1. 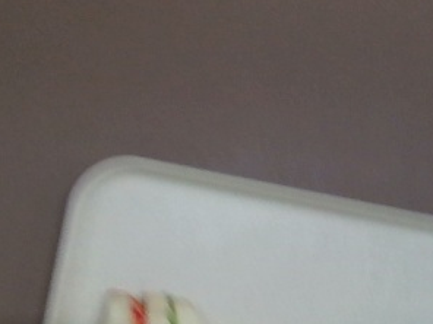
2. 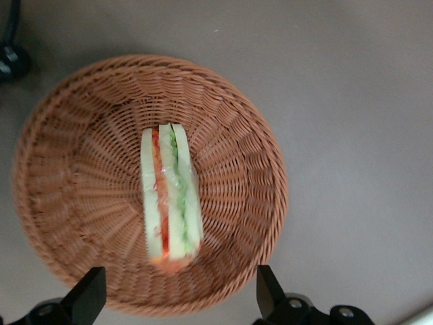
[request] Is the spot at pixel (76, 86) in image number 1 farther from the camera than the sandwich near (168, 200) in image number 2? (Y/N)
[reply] Y
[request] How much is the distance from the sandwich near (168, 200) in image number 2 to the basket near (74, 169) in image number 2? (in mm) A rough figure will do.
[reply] 144 mm
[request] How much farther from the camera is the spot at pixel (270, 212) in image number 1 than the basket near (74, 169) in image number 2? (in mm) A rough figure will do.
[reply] 46 mm
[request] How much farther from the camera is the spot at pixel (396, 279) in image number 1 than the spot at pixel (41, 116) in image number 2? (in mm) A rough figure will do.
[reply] 94 mm
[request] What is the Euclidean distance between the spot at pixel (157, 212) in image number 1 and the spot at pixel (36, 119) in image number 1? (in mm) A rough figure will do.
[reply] 89 mm
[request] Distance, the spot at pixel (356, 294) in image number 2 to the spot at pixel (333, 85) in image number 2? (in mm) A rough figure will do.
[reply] 286 mm
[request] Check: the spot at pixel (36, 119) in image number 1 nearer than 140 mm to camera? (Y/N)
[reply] N
